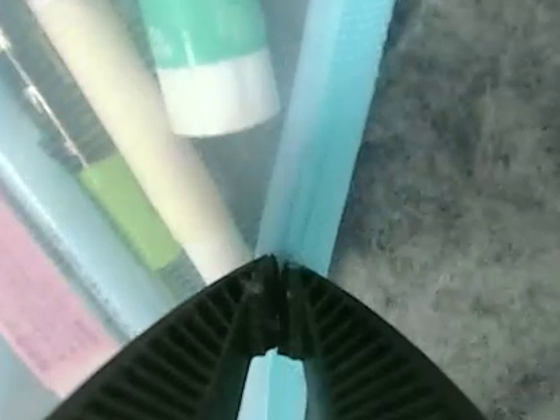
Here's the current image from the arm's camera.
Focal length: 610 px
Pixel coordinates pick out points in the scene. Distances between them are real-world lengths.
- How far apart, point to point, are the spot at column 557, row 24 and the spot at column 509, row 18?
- roughly 0.9 centimeters
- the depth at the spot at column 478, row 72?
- roughly 11.3 centimeters
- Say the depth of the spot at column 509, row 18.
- roughly 10.9 centimeters
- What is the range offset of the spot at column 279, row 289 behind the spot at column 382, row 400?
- roughly 3.5 centimeters
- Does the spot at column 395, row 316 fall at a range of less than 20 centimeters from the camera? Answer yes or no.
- yes
